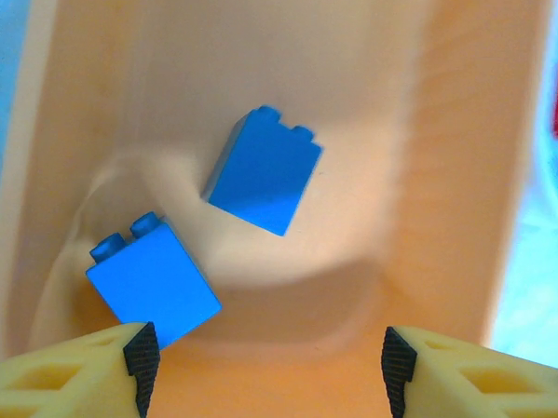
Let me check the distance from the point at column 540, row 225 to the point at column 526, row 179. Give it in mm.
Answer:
Roughly 124mm
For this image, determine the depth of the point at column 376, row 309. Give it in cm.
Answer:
Roughly 18.5cm
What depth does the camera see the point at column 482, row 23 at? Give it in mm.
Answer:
Roughly 157mm
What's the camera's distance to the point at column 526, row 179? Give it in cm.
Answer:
Roughly 13.9cm
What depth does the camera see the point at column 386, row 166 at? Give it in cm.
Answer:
Roughly 19.1cm
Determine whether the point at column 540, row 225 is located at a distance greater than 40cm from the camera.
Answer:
No
